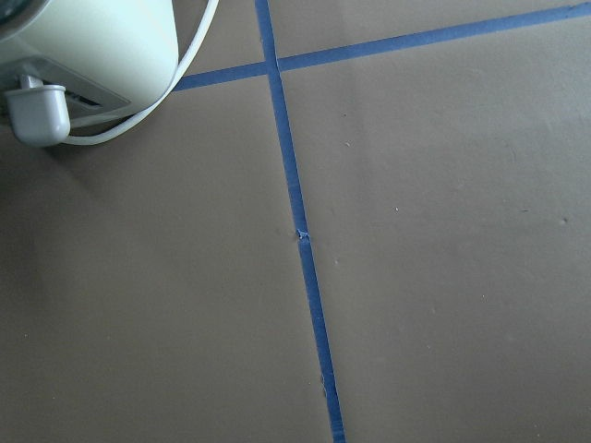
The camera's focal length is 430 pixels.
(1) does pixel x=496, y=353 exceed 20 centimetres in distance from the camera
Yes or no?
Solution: Yes.
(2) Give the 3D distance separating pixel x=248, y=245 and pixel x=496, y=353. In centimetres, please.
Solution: 21.8 centimetres.
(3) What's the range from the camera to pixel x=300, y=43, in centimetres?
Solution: 33.2 centimetres.
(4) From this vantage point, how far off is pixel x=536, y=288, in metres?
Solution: 0.343 metres.
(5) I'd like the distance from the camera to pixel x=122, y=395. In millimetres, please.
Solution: 353 millimetres.
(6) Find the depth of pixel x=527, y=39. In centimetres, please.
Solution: 32.9 centimetres.
